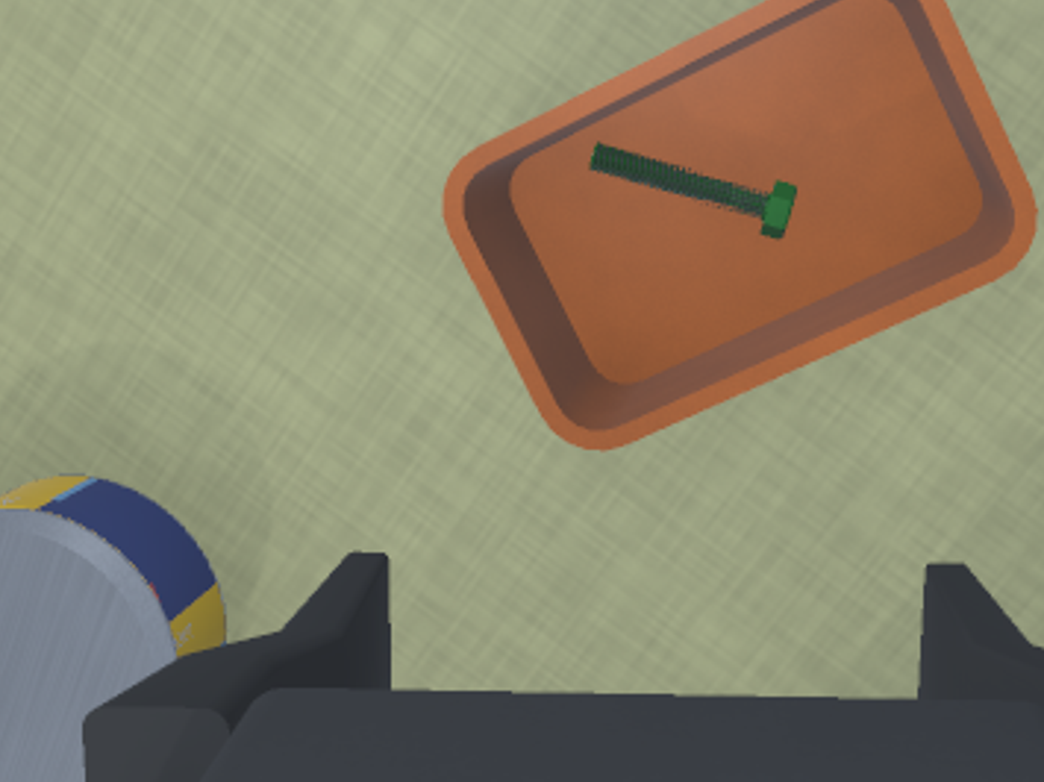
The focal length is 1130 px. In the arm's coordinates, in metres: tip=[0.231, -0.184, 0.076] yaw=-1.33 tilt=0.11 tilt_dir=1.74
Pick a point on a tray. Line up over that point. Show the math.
Tray: at (698, 277)
Where the gripper would land: (727, 359)
Gap right in the picture ≈ -0.008 m
Gap up in the picture ≈ 0.022 m
Picture right, in the arm's axes = (cos(yaw), sin(yaw)) = (cos(-1.33), sin(-1.33)) = (0.238, -0.971)
Picture up, in the arm's axes = (-sin(yaw), cos(yaw)) = (0.971, 0.238)
Move = gap right × picture right + gap up × picture up = -0.008 × (0.238, -0.971) + 0.022 × (0.971, 0.238) = (0.019, 0.013) m
New position = tip + move = (0.231, -0.184) + (0.019, 0.013) = (0.250, -0.171) m
Distance to move = √(0.019² + 0.013²) = 0.023 m
Lined up already (within 0.02 m)? 0.023 ≥ 0.02, so no
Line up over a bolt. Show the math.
Bolt: at (698, 186)
Where the gripper would land: (727, 359)
Gap right in the picture ≈ -0.008 m
Gap up in the picture ≈ 0.046 m
Picture right, in the arm's axes = (cos(yaw), sin(yaw)) = (cos(-1.33), sin(-1.33)) = (0.238, -0.971)
Picture up, in the arm's axes = (-sin(yaw), cos(yaw)) = (0.971, 0.238)
Move = gap right × picture right + gap up × picture up = -0.008 × (0.238, -0.971) + 0.046 × (0.971, 0.238) = (0.043, 0.019) m
New position = tip + move = (0.231, -0.184) + (0.043, 0.019) = (0.274, -0.165) m
Distance to move = √(0.043² + 0.019²) = 0.047 m
Lined up already (within 0.02 m)? 0.047 ≥ 0.02, so no
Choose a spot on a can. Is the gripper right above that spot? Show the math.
Can: at (39, 627)
Where the gripper would land: (727, 359)
Gap right in the picture ≈ -0.177 m
Gap up in the picture ≈ -0.073 m
Picture right, in the arm's axes = (cos(yaw), sin(yaw)) = (cos(-1.33), sin(-1.33)) = (0.238, -0.971)
Picture up, in the arm's axes = (-sin(yaw), cos(yaw)) = (0.971, 0.238)
Move = gap right × picture right + gap up × picture up = -0.177 × (0.238, -0.971) + (-0.073) × (0.971, 0.238) = (-0.113, 0.154) m
New position = tip + move = (0.231, -0.184) + (-0.113, 0.154) = (0.118, -0.030) m
Distance to move = √((-0.113)² + 0.154²) = 0.191 m
Lined up (within 0.02 m)? 0.191 ≥ 0.02, so no
